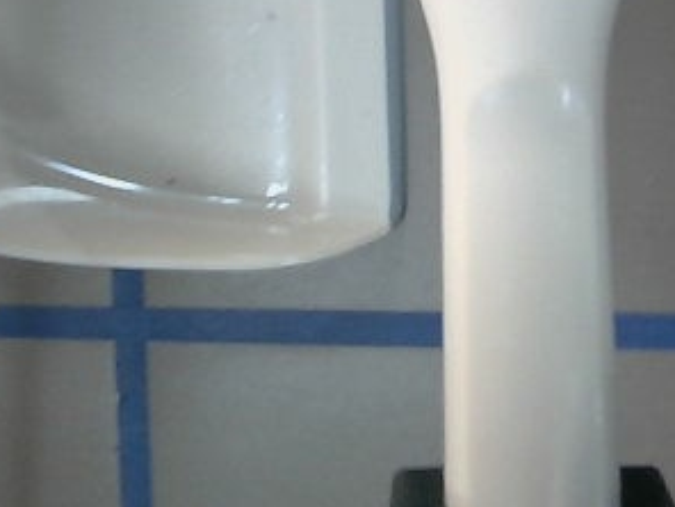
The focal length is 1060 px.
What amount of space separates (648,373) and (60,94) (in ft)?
0.57

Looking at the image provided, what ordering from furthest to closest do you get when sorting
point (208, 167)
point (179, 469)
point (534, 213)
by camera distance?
1. point (179, 469)
2. point (208, 167)
3. point (534, 213)

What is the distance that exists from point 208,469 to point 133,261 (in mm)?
78

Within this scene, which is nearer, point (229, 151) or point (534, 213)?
point (534, 213)

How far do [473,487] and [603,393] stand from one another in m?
0.02

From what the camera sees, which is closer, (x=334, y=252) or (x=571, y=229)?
(x=571, y=229)

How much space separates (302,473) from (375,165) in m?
0.09

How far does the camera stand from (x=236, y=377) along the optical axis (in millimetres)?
304

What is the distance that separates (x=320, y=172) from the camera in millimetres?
282

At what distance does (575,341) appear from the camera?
0.433 feet

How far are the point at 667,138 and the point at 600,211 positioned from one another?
13.6 cm

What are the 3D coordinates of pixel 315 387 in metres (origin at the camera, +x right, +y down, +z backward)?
(-0.006, 0.036, -0.298)

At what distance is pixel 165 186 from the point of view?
293mm

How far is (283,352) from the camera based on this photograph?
0.30 metres

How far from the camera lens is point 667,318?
0.27 meters

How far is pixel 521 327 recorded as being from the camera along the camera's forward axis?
5.21 inches

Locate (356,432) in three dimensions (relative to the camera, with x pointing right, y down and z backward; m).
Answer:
(0.006, 0.049, -0.298)

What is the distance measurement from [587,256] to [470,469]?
0.100 feet

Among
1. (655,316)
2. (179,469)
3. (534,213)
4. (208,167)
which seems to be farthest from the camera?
(179,469)

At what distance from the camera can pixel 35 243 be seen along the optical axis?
0.26 m

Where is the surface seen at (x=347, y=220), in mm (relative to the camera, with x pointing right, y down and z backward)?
(3, -9, -282)

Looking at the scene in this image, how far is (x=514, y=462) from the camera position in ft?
0.44

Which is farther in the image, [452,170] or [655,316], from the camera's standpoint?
[655,316]
